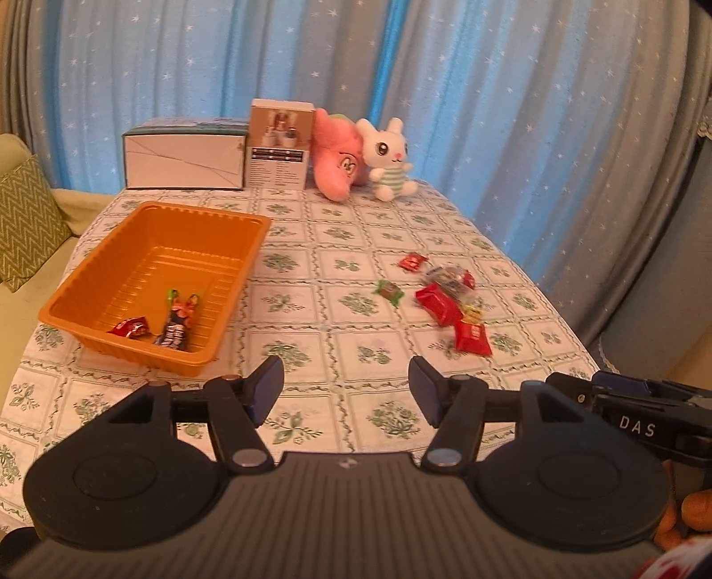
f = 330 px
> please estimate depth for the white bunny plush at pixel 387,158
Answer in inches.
26.7 inches, roughly.
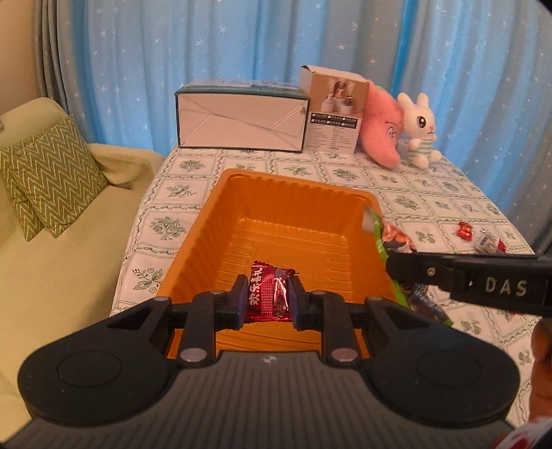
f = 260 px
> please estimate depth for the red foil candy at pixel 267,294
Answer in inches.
5.3 inches, roughly.
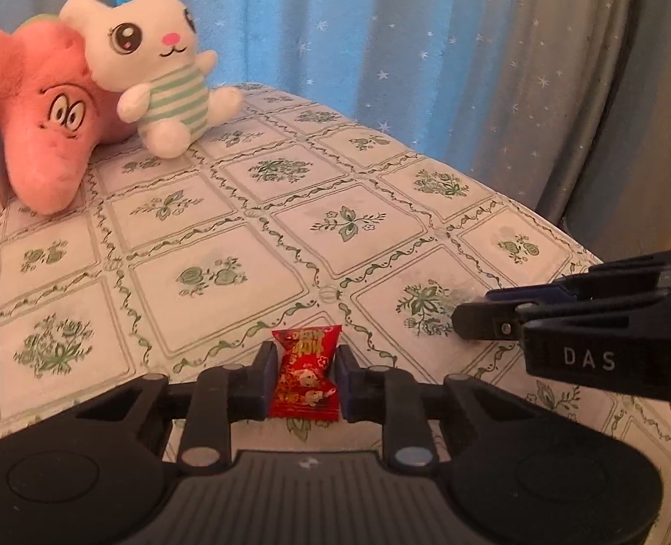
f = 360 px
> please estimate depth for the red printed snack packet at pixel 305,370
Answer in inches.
5.6 inches, roughly.
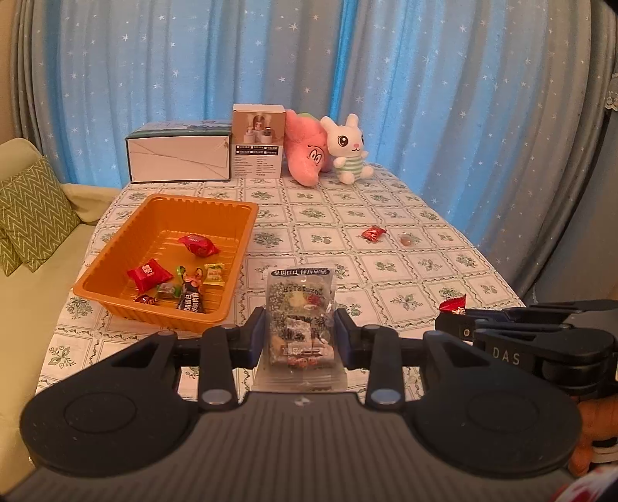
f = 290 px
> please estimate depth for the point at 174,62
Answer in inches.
31.1 inches, roughly.
